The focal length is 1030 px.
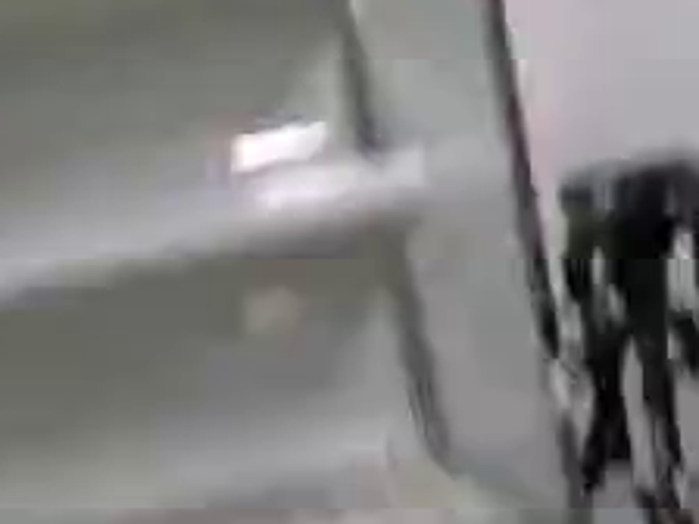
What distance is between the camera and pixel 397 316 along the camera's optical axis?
141.2 centimetres

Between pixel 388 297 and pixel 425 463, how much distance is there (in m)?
0.228

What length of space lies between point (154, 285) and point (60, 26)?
1.186 feet

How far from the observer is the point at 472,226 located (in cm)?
111.0

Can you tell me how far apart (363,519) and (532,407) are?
0.757 feet

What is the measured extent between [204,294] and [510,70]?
0.564 metres

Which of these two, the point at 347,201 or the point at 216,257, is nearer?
the point at 347,201

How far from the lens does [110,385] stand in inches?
52.83

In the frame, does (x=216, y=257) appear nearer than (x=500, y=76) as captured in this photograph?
No

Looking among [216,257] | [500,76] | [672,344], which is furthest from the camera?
[216,257]

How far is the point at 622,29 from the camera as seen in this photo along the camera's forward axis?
175.2cm

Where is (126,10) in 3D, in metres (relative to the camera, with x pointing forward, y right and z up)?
(1.390, -0.297, 0.328)

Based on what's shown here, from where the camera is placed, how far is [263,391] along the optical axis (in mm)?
1382

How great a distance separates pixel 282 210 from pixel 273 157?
394 mm

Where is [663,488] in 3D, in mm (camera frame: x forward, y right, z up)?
(1205, 361, -264)

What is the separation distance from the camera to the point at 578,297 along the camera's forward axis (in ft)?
4.569

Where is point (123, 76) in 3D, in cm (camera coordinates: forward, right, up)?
(141.0, -30.8, 24.7)

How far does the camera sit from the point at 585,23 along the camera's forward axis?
173.7 centimetres

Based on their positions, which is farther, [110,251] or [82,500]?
[82,500]

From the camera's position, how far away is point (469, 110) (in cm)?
105.1

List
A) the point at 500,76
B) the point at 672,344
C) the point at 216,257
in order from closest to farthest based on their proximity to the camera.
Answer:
the point at 500,76 < the point at 672,344 < the point at 216,257

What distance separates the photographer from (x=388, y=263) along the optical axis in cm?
140.9

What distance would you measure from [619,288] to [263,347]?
1.507 ft
